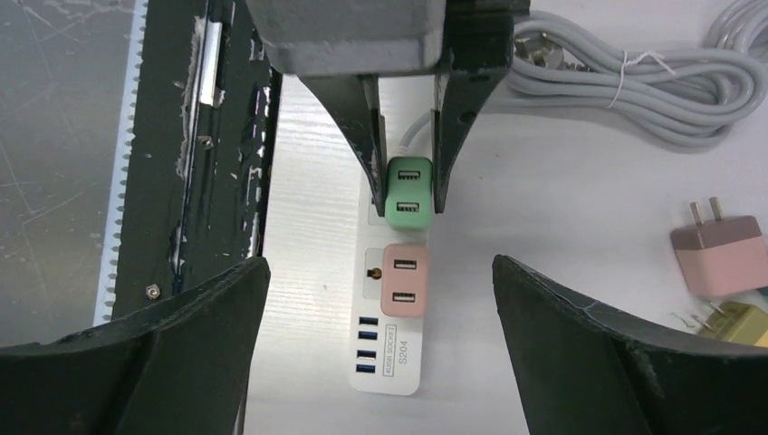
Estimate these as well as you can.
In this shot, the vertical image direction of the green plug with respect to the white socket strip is up.
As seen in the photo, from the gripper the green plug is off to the right.
